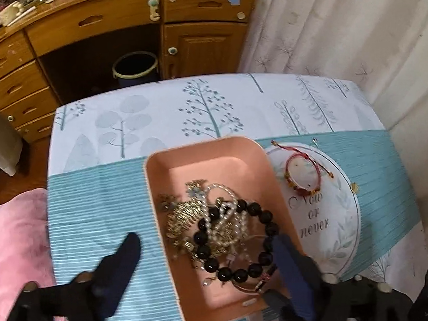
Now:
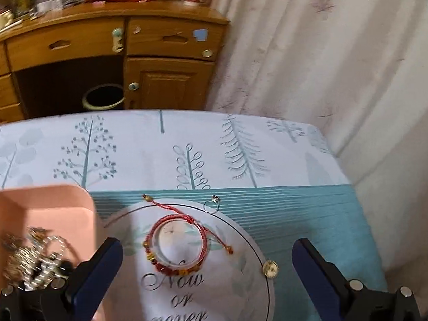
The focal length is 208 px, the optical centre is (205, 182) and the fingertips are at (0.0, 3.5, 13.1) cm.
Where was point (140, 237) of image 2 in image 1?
[278, 172]
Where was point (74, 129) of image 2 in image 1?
[183, 92]
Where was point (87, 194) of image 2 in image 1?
[252, 141]
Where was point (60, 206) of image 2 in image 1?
[206, 159]
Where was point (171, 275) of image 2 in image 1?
[305, 196]
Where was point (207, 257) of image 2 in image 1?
[321, 181]
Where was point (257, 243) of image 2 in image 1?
[343, 170]
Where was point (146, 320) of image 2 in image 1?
[297, 232]
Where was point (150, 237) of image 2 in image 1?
[287, 171]
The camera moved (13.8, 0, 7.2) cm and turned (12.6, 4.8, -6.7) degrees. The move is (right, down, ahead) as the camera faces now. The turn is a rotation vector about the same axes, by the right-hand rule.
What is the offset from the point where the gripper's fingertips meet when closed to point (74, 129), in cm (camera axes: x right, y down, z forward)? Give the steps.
In image 1: (183, 92)
Lens distortion: too large to triangulate
Estimated depth ≈ 24.6 cm
Right of the camera ≈ -18.5 cm
Down from the camera ≈ -7.5 cm
Offset = (right, down, depth) − fingertips = (-18.5, -7.5, 24.6) − (0.0, 3.5, 13.1) = (-18.5, -11.0, 11.5) cm
Is that point where the fingertips would close? no
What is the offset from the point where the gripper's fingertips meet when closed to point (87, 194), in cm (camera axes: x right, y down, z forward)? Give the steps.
In image 1: (252, 141)
Lens distortion: too large to triangulate
Estimated depth ≈ 15.8 cm
Right of the camera ≈ -10.2 cm
Down from the camera ≈ 1.0 cm
Offset = (right, down, depth) − fingertips = (-10.2, 1.0, 15.8) − (0.0, 3.5, 13.1) = (-10.2, -2.5, 2.7) cm
Is that point where the fingertips would close? no
